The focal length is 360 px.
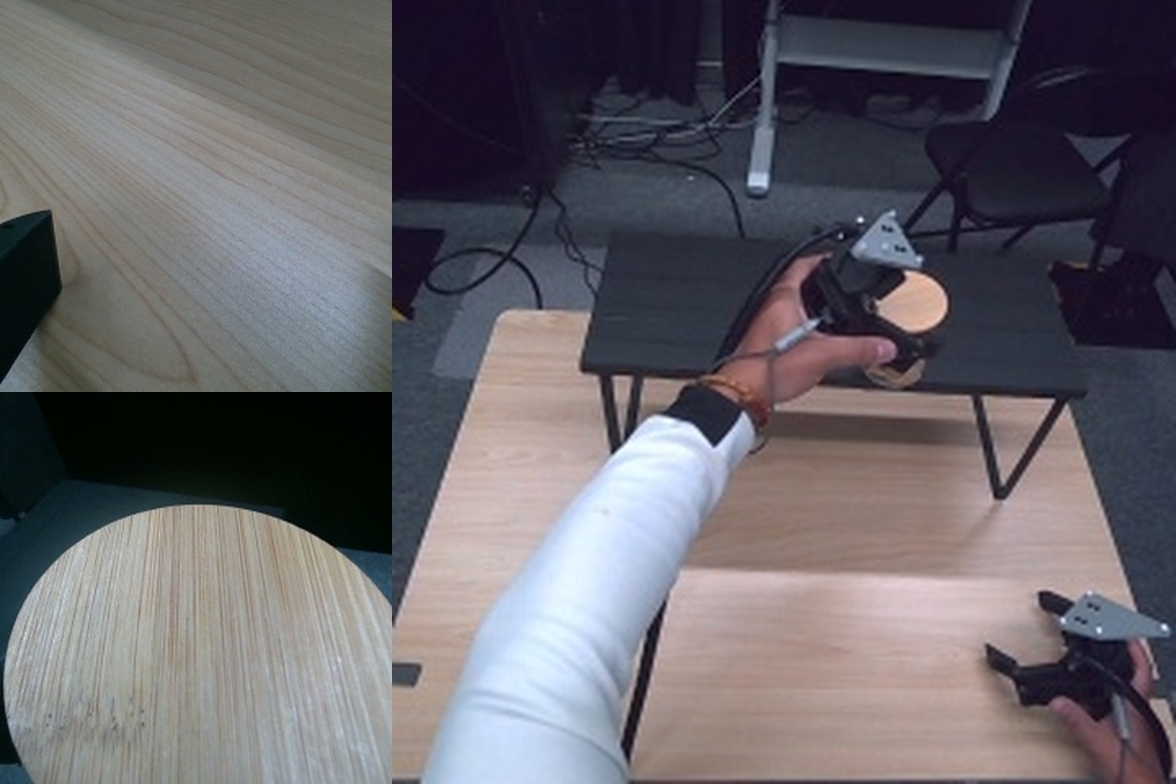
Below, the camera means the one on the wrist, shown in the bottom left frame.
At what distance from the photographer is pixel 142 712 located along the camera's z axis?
60mm

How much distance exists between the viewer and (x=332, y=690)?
6.5 cm

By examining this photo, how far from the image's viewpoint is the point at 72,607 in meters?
0.071

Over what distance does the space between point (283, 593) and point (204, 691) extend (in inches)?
1.05

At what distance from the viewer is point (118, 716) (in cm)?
5.9

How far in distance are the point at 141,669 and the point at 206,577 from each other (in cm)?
2.4

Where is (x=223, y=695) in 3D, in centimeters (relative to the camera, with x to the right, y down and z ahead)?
(0.4, 1.9, 6.3)

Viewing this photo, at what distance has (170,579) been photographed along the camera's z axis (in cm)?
7.6

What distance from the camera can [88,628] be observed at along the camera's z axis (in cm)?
6.9

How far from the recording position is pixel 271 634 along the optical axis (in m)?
0.070

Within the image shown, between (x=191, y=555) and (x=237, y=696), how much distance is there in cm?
3.2

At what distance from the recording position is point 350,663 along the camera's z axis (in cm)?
6.8

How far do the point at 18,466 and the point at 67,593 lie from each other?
4.542 ft

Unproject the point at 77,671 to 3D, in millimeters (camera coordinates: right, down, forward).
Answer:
(-22, 16, 63)

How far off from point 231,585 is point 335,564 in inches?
0.93

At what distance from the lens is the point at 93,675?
6.3 centimetres

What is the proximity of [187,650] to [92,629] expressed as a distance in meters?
0.019

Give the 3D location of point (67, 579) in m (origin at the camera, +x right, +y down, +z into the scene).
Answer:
(-0.028, -0.002, 0.075)
